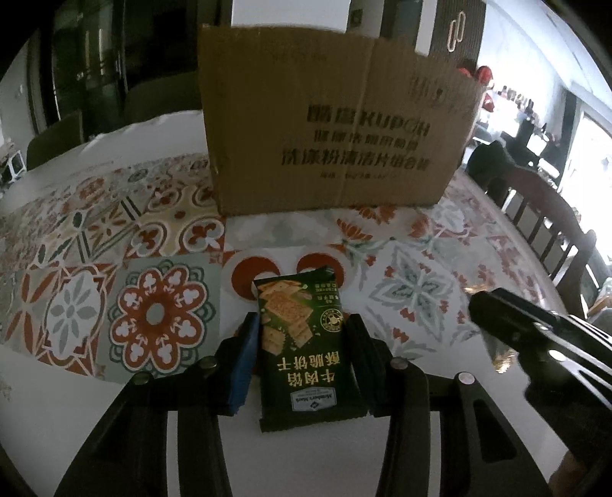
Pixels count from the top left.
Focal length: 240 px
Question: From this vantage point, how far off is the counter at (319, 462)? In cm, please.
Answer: Around 8.4 centimeters.

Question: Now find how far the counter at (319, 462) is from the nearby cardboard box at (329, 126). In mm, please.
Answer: Around 201 millimeters.

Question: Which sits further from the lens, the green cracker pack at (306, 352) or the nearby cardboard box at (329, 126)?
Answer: The nearby cardboard box.

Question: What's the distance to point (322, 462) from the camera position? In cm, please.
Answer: Around 8.4 centimeters.

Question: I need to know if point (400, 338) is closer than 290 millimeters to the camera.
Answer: Yes.

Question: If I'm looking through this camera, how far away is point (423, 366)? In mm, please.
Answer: Around 120 millimeters.

